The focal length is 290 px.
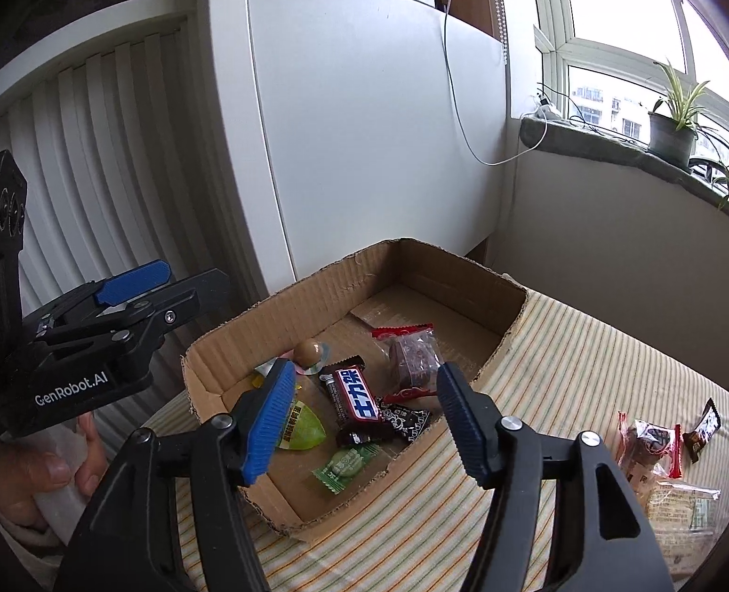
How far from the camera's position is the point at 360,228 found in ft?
1.20

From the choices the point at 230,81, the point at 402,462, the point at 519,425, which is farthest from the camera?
the point at 230,81

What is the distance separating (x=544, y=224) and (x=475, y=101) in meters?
0.36

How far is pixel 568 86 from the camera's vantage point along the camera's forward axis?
792 millimetres

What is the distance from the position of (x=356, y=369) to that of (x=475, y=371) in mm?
104

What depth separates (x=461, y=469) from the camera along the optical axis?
0.17 metres

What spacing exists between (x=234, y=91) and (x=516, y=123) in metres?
0.65

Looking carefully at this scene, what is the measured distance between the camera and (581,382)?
0.681ft

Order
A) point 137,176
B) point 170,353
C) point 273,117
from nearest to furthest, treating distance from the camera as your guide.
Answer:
point 273,117 < point 137,176 < point 170,353

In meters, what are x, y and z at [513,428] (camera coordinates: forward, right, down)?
(0.069, 0.043, 0.038)

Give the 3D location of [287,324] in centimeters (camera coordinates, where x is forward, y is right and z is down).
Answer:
(26.3, -7.2, 2.6)

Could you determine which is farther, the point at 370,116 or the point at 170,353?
the point at 170,353

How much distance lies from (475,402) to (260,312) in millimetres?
202

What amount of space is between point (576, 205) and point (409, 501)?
2.282 feet

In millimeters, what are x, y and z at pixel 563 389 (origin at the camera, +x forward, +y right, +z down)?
(207, 179, 85)

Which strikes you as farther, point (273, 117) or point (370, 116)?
point (370, 116)

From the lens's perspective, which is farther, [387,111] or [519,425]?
[387,111]

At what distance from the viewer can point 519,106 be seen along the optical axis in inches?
22.12

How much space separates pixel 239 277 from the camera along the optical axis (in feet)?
1.22

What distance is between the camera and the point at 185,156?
0.898 feet

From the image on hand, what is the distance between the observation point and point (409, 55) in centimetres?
28.8

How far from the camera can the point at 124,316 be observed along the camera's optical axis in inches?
3.29

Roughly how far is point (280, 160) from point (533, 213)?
0.65 m
